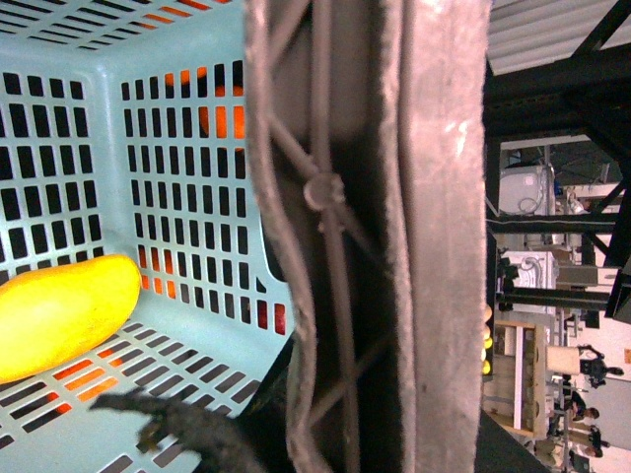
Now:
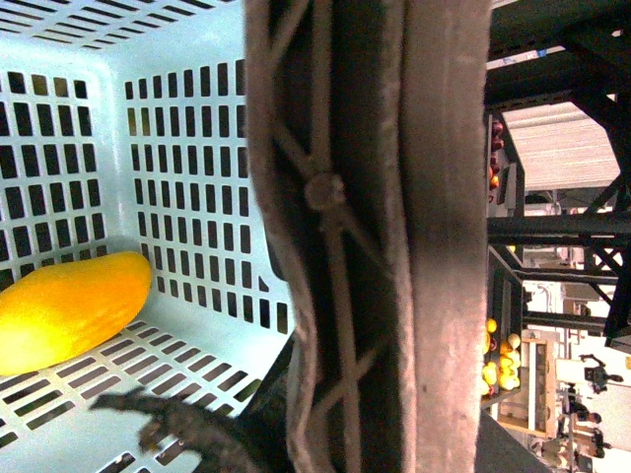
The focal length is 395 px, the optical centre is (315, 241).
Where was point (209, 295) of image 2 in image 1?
[206, 296]
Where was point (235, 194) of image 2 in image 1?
[232, 195]
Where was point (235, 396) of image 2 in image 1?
[232, 397]
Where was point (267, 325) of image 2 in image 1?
[265, 326]
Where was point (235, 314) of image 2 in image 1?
[232, 315]
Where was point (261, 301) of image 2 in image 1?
[259, 302]
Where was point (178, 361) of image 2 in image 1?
[176, 362]
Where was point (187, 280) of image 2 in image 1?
[184, 281]
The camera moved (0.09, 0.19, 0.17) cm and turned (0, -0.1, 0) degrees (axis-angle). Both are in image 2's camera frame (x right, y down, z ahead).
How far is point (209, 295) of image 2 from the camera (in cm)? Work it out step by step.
Same point in image 1: (206, 296)
Lens distortion: small
Without the rotation = (206, 296) rotated by (0, 0.1, 0) degrees = (207, 296)
Parallax in x = 207 - 209 = -2 px, too small to triangulate
Estimated depth: about 31.1 cm
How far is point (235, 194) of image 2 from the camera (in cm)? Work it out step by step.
Same point in image 1: (232, 195)
Lens distortion: small
Without the rotation = (232, 195) rotated by (0, 0.1, 0) degrees = (233, 195)
Parallax in x = 233 - 235 = -2 px, too small to triangulate
Estimated depth: about 27.8 cm
